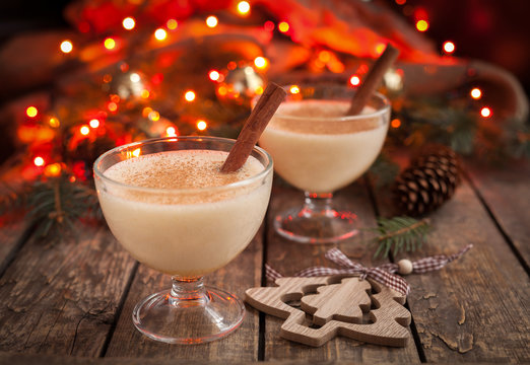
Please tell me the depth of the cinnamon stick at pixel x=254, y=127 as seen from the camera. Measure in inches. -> That's 20.1 inches.
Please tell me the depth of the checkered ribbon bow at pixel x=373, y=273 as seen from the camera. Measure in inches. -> That's 21.8 inches.
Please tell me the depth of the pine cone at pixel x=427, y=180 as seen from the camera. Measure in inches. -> That's 25.8 inches.
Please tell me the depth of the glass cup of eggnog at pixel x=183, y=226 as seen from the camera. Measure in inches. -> That's 18.6 inches.
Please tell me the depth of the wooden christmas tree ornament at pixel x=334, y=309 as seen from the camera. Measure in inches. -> That's 20.2 inches.
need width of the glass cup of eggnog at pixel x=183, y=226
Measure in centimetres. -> Just about 10.9 centimetres.
